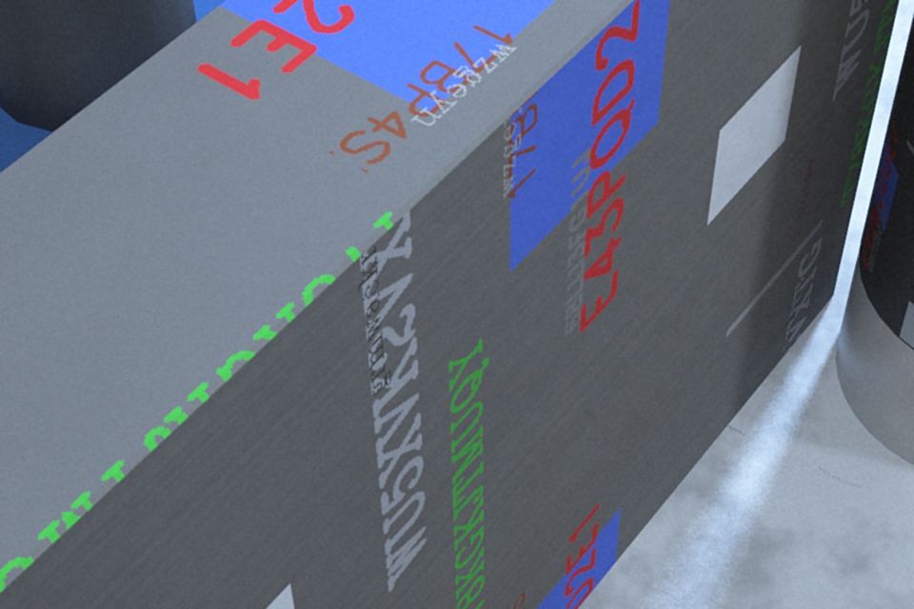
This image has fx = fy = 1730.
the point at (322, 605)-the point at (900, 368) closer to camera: the point at (322, 605)
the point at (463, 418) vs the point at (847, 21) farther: the point at (847, 21)
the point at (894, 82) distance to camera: 0.546 m
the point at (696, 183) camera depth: 0.350 m
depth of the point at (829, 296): 0.484 m
